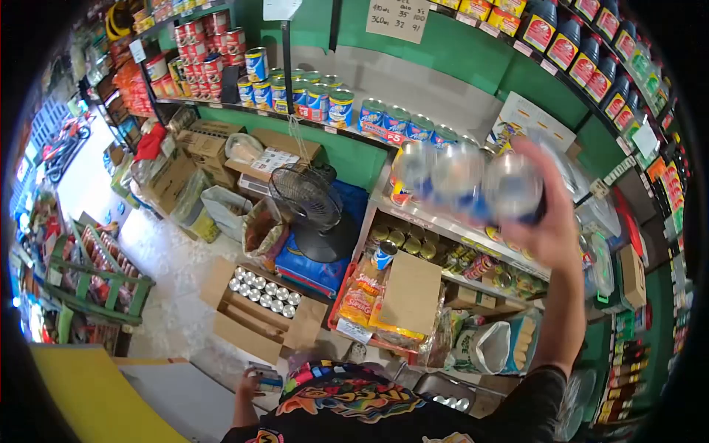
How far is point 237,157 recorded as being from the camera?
1.094m

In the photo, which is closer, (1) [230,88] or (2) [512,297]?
(1) [230,88]

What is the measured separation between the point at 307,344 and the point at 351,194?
844mm

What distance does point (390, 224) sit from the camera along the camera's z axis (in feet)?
3.153

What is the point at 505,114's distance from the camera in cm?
57.8

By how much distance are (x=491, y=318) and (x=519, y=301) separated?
0.228m

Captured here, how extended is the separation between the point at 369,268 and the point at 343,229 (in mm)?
366

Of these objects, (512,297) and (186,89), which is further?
(512,297)

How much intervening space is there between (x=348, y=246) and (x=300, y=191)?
532 mm

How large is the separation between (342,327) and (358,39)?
109.9 cm

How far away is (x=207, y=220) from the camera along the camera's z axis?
130.4 centimetres

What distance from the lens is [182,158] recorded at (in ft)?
3.645

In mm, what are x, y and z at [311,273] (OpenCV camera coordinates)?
(-237, 243, 1198)

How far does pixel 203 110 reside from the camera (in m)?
1.263

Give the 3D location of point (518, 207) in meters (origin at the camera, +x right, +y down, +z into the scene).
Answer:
(0.172, -0.022, 0.194)

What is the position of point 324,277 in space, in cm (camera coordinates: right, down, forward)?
(-16.3, 25.8, 117.6)

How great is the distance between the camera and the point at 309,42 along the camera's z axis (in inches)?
25.28

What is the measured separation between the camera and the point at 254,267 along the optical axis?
145.7 centimetres

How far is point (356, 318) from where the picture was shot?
0.773 m

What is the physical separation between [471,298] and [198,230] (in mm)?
1797
